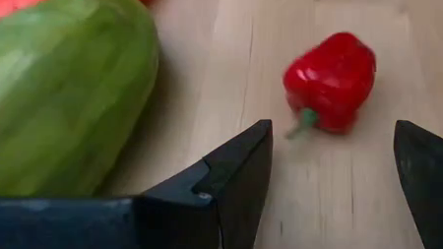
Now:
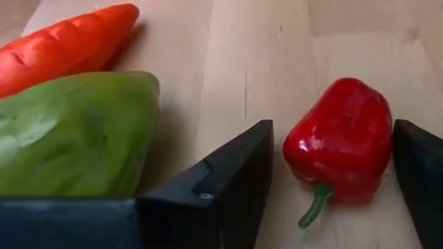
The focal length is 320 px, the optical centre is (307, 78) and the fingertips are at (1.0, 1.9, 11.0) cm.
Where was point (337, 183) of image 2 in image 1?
[323, 109]
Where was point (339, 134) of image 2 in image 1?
[331, 71]
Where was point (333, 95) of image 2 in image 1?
[330, 42]
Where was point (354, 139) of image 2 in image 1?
[342, 77]
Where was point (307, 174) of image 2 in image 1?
[299, 98]
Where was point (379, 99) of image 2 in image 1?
[368, 52]
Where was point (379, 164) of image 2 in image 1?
[358, 100]
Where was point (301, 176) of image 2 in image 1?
[294, 100]
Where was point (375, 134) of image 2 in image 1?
[360, 76]
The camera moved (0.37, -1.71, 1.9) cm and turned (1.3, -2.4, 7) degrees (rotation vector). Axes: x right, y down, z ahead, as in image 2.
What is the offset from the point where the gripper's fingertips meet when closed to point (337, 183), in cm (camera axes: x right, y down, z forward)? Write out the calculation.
Match in image 1: (323, 109)
Lens distortion: small
Corrected for the turn = (323, 109) rotated by (-1.3, 2.4, -7) degrees = (341, 113)
Shift in y = 113 - 183 = -70 px
Pixels from centre = 113 - 78 = 35 px
Depth = (focal length * move down - pixels from centre * move ahead) / shift = (320 * (-1.71) - 35 * 1.9) / (-70) = (-547.2 - 66.5) / (-70) = -613.7 / (-70) = 8.8 cm
Right of the camera = (x - centre x) * depth / focal length = (337 - 307) * 8.8 / 320 = 0.8 cm
Down from the camera = (y - centre y) * depth / focal length = (183 - 78) * 8.8 / 320 = 2.9 cm
Offset = (right, down, depth) - fingertips = (0.8, 2.9, 8.8) - (1.0, 1.9, 11.0) = (-0.2, 1.0, -2.2) cm
Between the fingers? yes
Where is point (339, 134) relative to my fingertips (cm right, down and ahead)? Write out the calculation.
Match in image 1: (331, 71)
Lens distortion: small
Corrected for the turn = (331, 71) rotated by (-1.3, 2.4, -7) degrees = (344, 75)
Shift in y = 75 - 134 = -59 px
Pixels from centre = 75 - 78 = -3 px
Depth = (focal length * move down - pixels from centre * move ahead) / shift = (320 * (-1.71) - (-3) * 1.9) / (-59) = (-547.2 - (-5.7)) / (-59) = -541.5 / (-59) = 9.2 cm
Right of the camera = (x - centre x) * depth / focal length = (339 - 307) * 9.2 / 320 = 0.9 cm
Down from the camera = (y - centre y) * depth / focal length = (134 - 78) * 9.2 / 320 = 1.6 cm
Offset = (right, down, depth) - fingertips = (0.9, 1.6, 9.2) - (1.0, 1.9, 11.0) = (-0.1, -0.3, -1.8) cm
Between the fingers? yes
